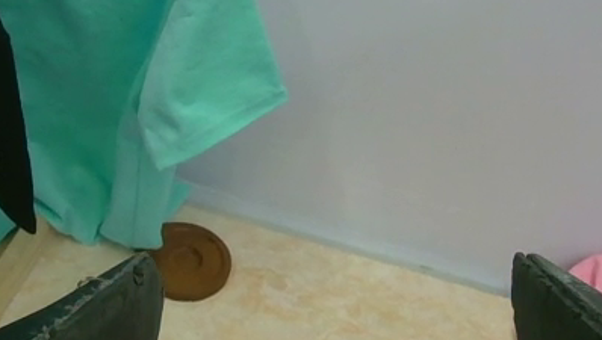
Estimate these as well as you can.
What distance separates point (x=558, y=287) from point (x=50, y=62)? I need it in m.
About 0.575 m, straight-line.
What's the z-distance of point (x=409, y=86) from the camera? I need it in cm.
Close to 74.4 cm.
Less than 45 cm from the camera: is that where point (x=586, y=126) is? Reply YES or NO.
NO
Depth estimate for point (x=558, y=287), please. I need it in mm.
About 116 mm.
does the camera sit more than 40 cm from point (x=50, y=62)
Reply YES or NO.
YES
